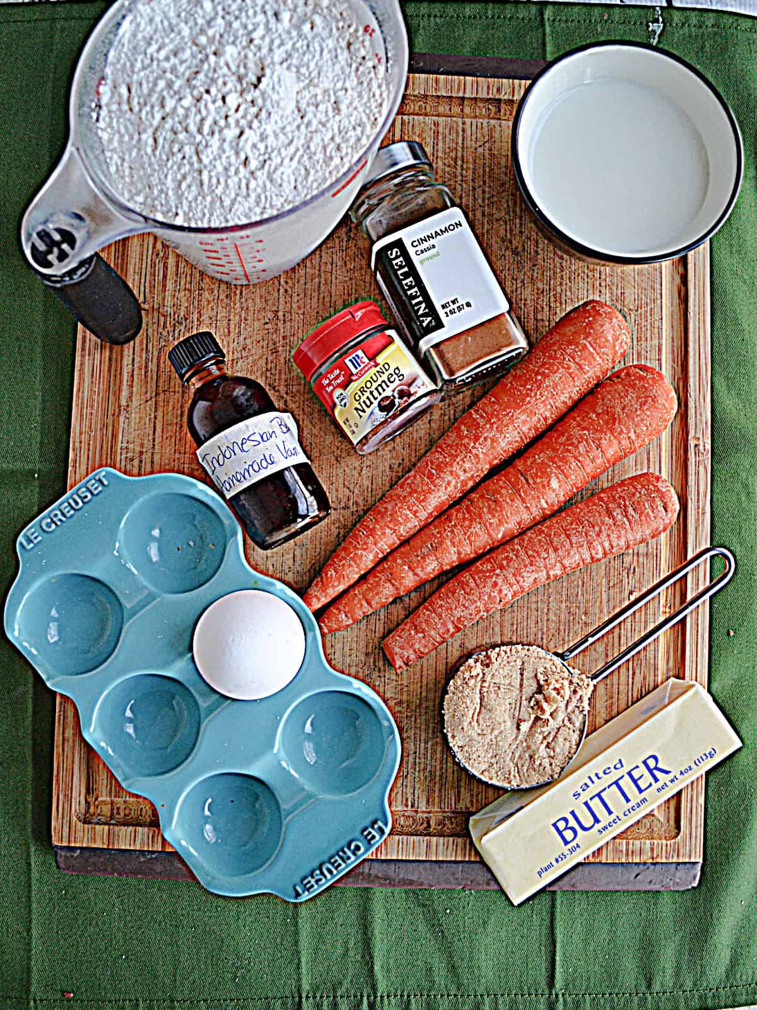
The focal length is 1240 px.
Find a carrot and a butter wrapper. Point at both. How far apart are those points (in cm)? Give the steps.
Carrot: pixel (523, 489), depth ~ 54.3 cm
Butter wrapper: pixel (602, 788), depth ~ 52.4 cm
Gap in the image plane ~ 13.0 cm
Depth gap = 54.3 - 52.4 = 1.9 cm
Distance = sqrt(gap in the image plane**2 + depth gap**2) = sqrt(13.0**2 + 1.9**2) = 13.1 cm
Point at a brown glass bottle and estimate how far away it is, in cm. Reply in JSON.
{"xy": [229, 409], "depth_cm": 52.2}
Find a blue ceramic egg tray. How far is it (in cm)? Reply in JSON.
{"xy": [169, 716], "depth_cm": 52.3}
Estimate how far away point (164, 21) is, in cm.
44.8
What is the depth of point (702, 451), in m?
0.555
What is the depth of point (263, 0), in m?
0.449
